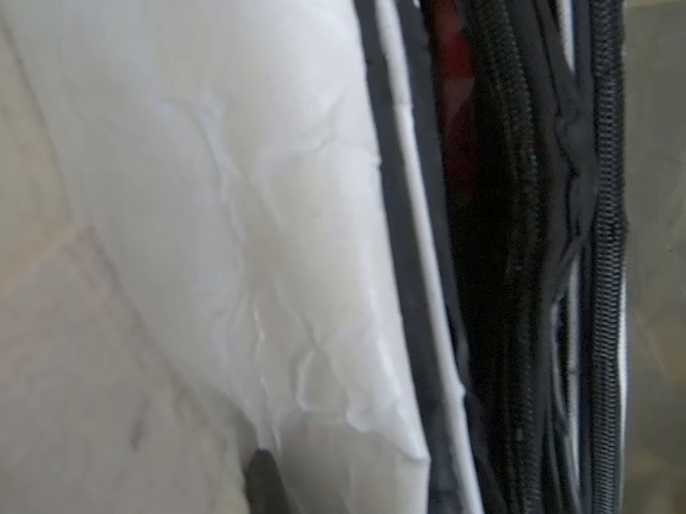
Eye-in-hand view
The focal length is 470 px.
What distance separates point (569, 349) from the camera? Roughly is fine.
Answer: About 15 centimeters
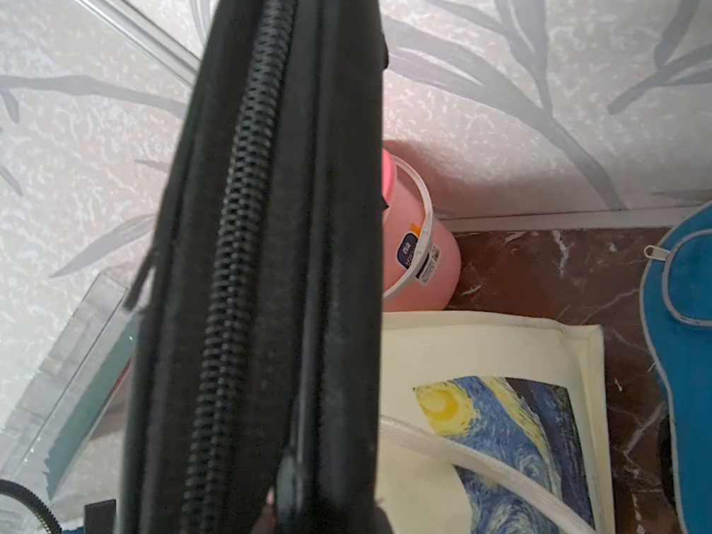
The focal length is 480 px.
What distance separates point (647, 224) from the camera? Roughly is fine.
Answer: About 53 centimeters
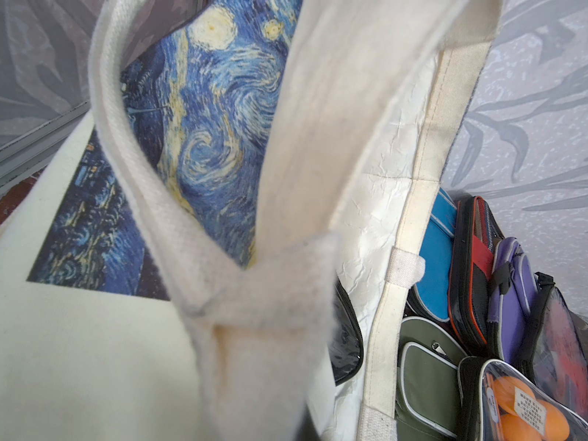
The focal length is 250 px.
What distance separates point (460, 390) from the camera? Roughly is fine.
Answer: About 34 centimeters
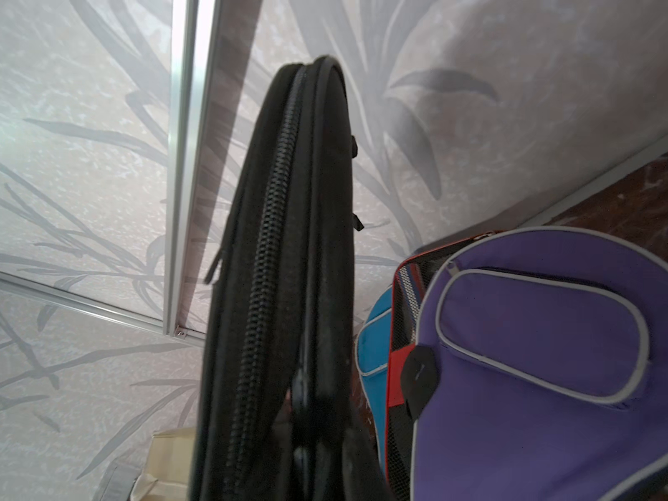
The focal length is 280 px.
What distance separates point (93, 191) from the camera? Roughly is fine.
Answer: About 41 centimeters
